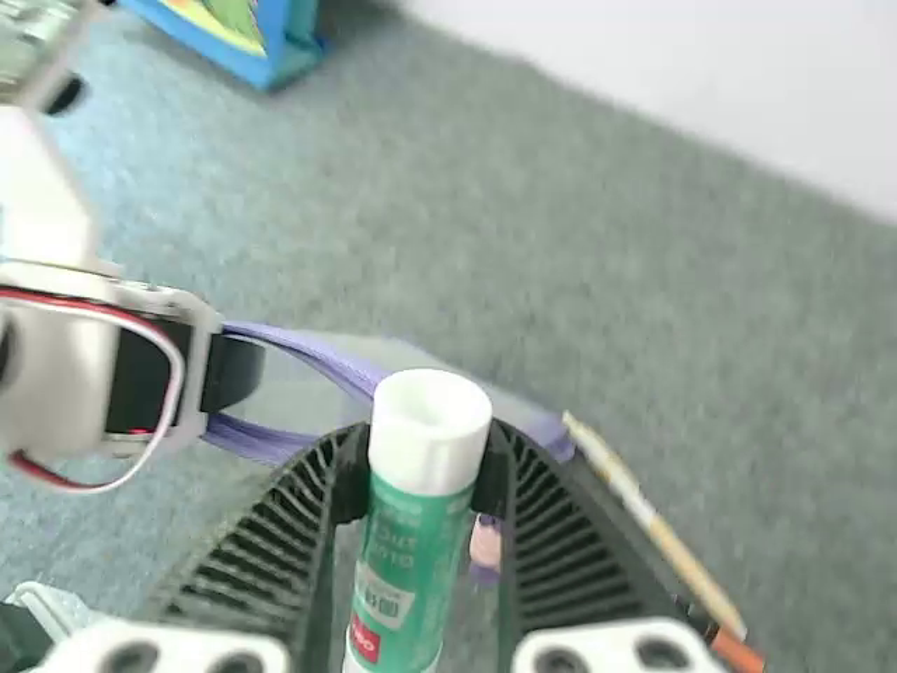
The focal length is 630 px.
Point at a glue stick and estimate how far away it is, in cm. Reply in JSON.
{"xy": [407, 620], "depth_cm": 13.1}
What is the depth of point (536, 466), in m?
0.11
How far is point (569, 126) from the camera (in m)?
0.52
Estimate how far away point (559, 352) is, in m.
0.41
